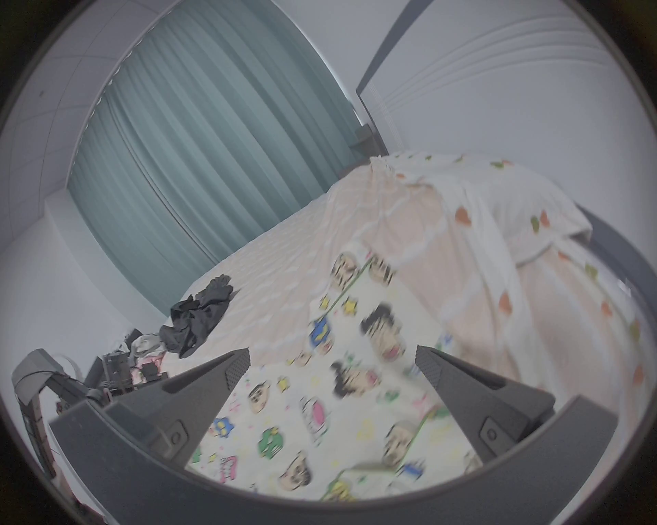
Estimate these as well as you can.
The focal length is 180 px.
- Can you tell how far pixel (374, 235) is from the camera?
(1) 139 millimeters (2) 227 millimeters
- (2) 227 millimeters
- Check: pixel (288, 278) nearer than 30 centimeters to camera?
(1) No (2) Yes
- (1) No
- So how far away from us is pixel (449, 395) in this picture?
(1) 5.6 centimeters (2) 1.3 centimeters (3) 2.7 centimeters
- (1) 5.6 centimeters
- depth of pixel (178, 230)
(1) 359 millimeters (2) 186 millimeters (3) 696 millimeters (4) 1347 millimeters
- (4) 1347 millimeters
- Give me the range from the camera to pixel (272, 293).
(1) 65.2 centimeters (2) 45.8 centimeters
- (2) 45.8 centimeters
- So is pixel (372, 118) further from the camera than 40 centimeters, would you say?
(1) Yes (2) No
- (1) Yes
